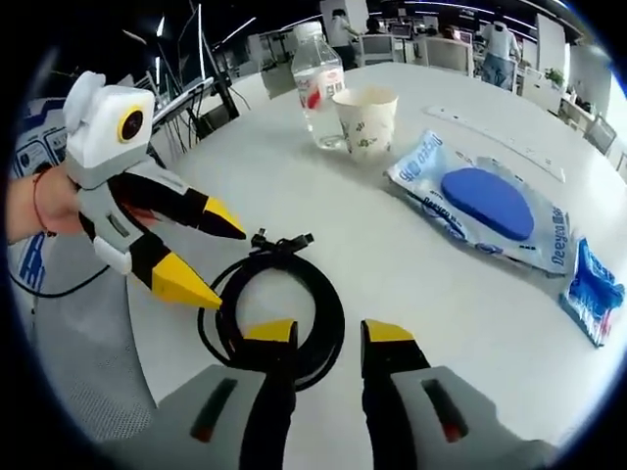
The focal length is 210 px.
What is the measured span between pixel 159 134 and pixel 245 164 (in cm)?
170.6

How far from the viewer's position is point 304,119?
1.170 feet

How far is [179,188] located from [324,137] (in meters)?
0.185

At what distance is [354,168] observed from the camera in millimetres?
229

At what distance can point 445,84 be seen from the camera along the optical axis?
426 millimetres

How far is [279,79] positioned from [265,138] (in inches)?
190.39

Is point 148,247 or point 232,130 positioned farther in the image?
point 232,130

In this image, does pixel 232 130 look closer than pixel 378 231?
No

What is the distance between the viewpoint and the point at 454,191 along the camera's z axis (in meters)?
0.164

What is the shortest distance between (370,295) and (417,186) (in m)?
0.108

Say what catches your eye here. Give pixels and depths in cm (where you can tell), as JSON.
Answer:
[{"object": "small blue wrapper", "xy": [593, 288]}, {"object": "blue disc", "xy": [485, 201], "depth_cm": 14.8}, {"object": "water bottle", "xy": [318, 84]}, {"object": "coiled black cable", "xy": [328, 308]}, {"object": "paper cup", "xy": [368, 117], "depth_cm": 17.0}, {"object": "round white table", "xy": [432, 285], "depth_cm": 13.3}]

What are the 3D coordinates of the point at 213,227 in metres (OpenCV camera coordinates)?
(-0.096, 0.000, 0.160)

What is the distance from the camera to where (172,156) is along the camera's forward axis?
137.7 centimetres

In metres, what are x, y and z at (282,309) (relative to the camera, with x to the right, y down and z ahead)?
(-0.031, 0.062, 0.146)

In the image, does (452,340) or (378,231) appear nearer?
(452,340)

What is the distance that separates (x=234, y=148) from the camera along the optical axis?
34.7 centimetres

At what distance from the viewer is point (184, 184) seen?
0.490ft

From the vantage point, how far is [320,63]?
0.171 metres
